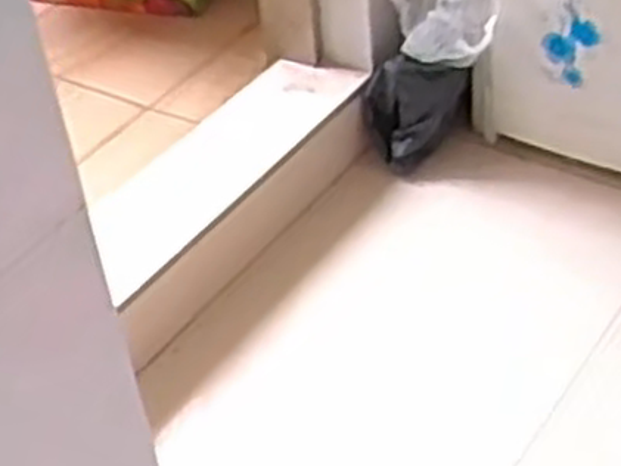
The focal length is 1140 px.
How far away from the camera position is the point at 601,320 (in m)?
1.11

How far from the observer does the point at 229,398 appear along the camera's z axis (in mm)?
1080

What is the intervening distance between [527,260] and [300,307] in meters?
0.24

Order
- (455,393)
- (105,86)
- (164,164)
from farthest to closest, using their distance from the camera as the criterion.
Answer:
(105,86) → (164,164) → (455,393)

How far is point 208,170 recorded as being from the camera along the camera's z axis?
3.910ft

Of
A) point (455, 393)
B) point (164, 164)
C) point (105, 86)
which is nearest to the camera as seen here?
point (455, 393)

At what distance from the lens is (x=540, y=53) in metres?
1.18

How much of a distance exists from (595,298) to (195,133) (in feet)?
1.51

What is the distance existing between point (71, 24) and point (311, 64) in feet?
1.40

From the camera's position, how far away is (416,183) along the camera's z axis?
127.9cm

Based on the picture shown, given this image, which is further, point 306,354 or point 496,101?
point 496,101

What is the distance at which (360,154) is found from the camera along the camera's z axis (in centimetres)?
130.7

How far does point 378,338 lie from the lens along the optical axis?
112.8cm

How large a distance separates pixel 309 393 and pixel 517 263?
0.28 meters

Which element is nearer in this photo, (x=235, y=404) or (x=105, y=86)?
(x=235, y=404)

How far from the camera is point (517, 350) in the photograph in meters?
1.09

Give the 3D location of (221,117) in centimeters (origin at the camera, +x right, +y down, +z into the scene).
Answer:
(-9.9, -12.9, 126.3)

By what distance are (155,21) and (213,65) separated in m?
0.17

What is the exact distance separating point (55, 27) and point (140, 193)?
0.46m

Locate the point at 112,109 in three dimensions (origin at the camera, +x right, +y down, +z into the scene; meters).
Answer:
(-0.255, -0.159, 1.460)

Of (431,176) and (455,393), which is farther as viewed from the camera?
(431,176)

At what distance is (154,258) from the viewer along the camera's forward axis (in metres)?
1.10

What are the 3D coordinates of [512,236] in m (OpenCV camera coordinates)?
(0.217, 0.004, 1.221)
